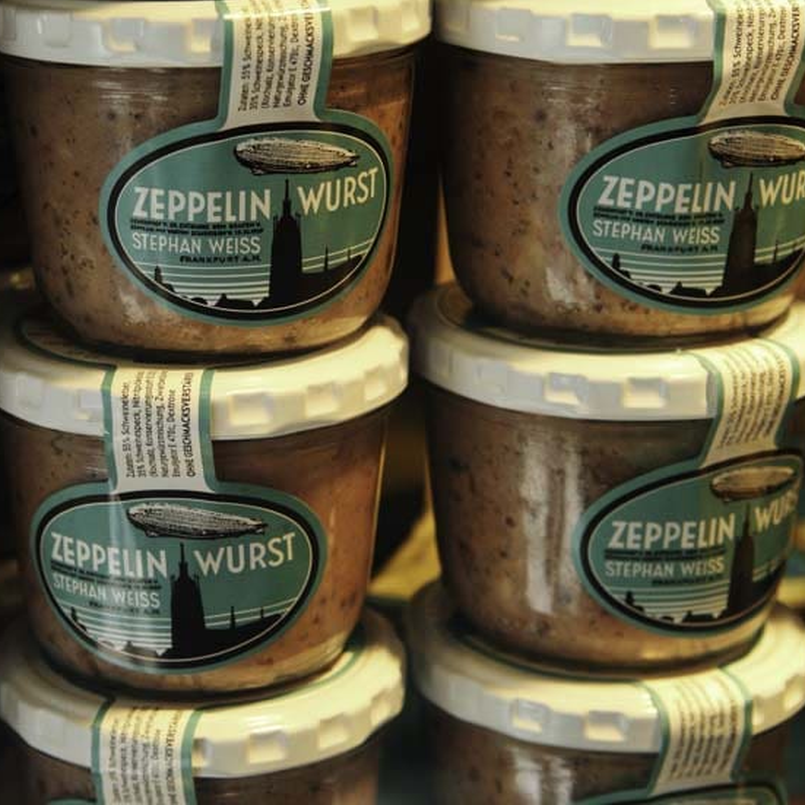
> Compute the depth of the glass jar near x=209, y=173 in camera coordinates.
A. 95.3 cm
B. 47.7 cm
B
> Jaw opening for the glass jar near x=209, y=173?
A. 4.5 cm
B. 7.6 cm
B
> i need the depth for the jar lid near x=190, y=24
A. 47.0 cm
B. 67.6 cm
A
